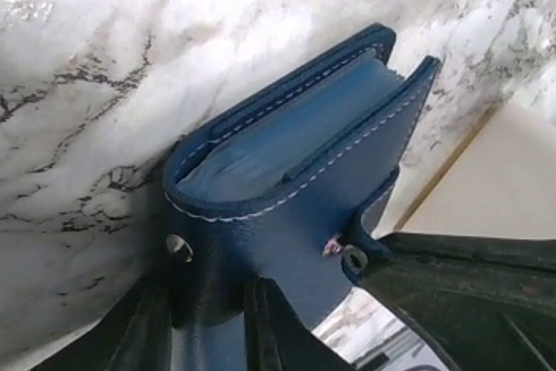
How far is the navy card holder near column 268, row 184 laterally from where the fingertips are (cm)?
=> 1.3 centimetres to the right
